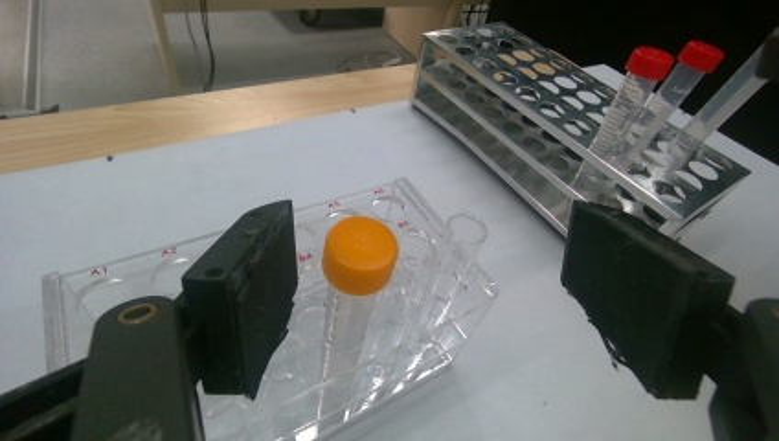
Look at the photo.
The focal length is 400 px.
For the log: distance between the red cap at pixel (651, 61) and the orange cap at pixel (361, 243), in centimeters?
I get 21cm.
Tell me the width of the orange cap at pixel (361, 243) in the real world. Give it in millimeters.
19mm
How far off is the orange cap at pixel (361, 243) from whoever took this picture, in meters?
It's 0.11m away.
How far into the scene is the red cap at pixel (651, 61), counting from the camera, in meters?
Its depth is about 0.22m.
